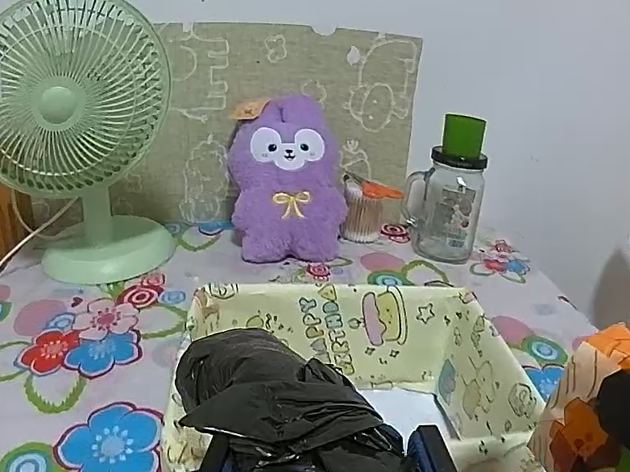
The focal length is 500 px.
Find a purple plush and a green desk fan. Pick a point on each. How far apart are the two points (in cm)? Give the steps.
Purple plush: at (288, 179), depth ≈ 56.6 cm
Green desk fan: at (70, 130), depth ≈ 39.4 cm
Gap across the image ≈ 19.2 cm
Depth gap = 56.6 - 39.4 = 17.2 cm
Total distance = √(gap across the image² + depth gap²) = √(19.2² + 17.2²) = 25.8 cm
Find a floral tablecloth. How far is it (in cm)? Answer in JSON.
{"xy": [62, 388], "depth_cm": 36.4}
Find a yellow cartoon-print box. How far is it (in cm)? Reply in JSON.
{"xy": [473, 332], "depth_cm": 32.5}
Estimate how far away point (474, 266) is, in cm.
62.3
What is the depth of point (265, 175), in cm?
56.7
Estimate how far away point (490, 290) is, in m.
0.566
